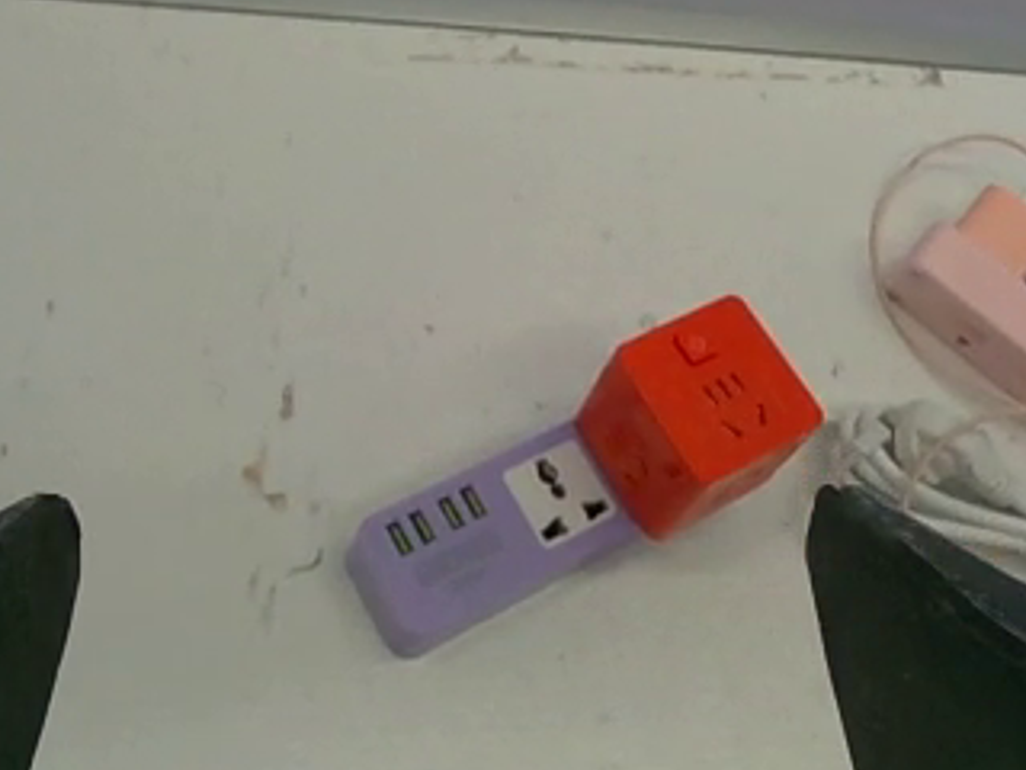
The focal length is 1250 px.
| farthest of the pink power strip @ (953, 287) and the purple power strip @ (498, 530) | pink power strip |
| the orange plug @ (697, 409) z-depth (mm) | 434 |
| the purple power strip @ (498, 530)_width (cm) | 5.0 |
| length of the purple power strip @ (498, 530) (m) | 0.100 |
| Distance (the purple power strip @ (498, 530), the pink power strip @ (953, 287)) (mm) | 238 |
